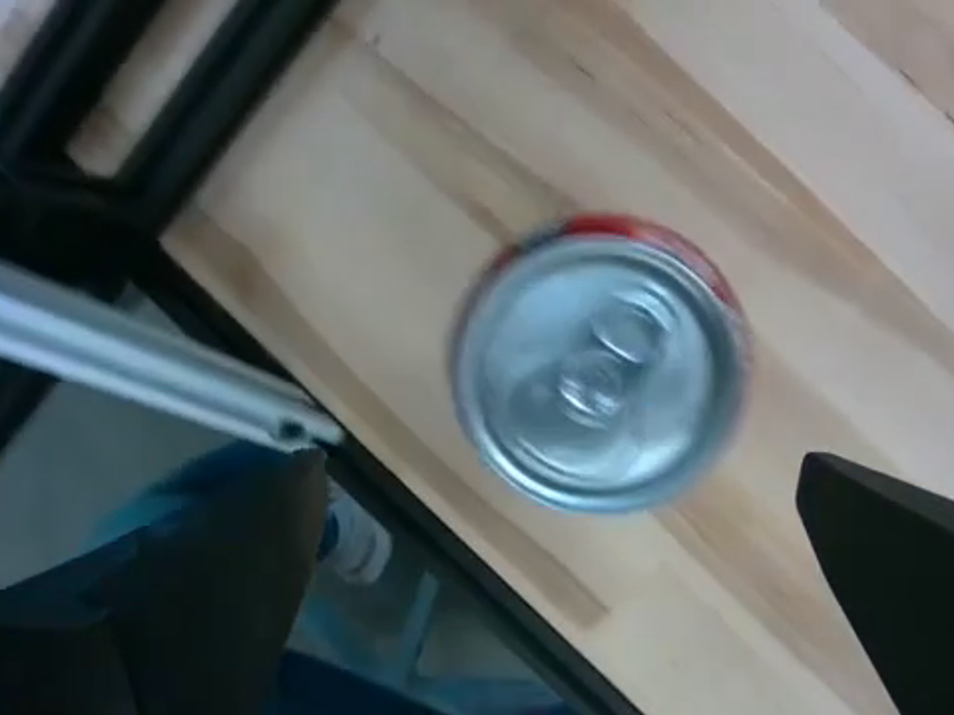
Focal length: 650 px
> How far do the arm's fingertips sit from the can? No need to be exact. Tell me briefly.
Close to 0.03 metres.
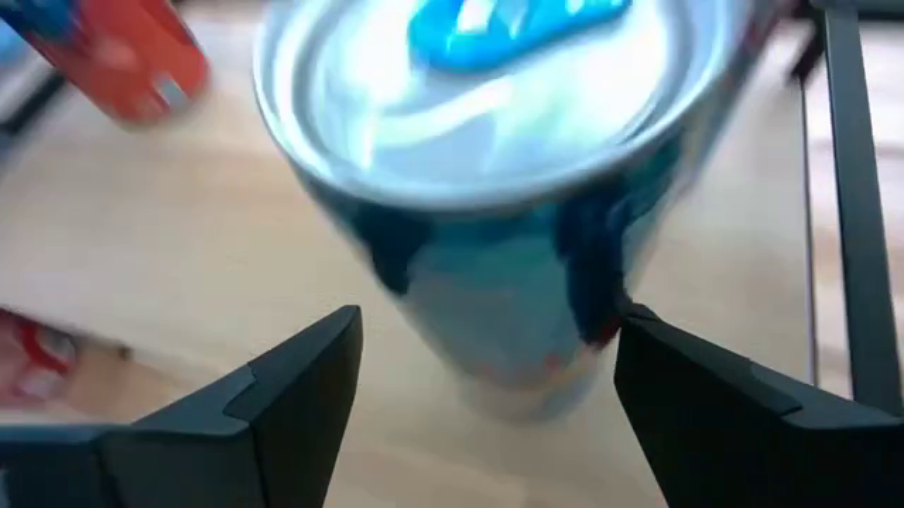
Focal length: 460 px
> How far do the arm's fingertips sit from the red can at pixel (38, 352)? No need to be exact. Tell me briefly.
Close to 0.38 metres.
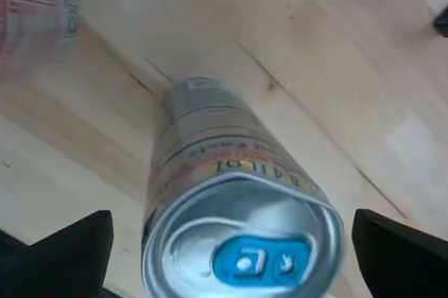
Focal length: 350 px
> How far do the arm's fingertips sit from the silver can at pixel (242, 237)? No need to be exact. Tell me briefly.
Close to 0.01 metres.
